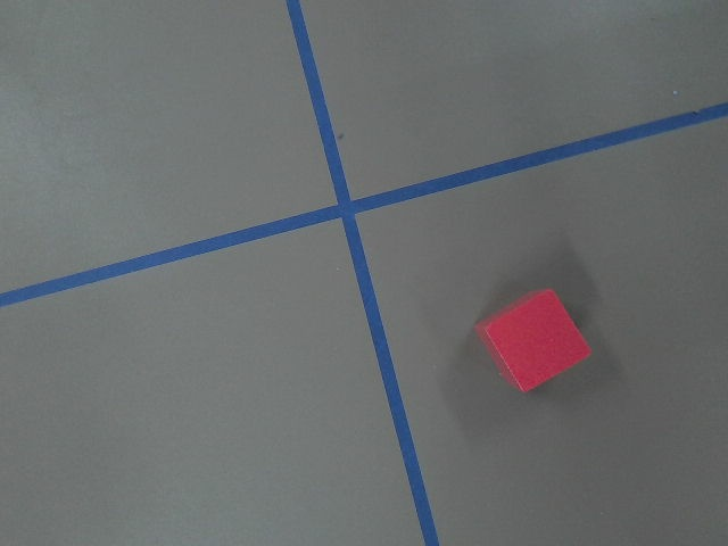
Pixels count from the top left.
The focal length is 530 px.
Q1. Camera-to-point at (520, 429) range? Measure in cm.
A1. 38.3 cm

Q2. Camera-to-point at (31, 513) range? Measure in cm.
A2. 39.6 cm

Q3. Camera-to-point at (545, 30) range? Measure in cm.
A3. 39.9 cm

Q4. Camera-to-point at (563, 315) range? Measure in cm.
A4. 33.7 cm

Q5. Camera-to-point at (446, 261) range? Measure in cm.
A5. 39.2 cm

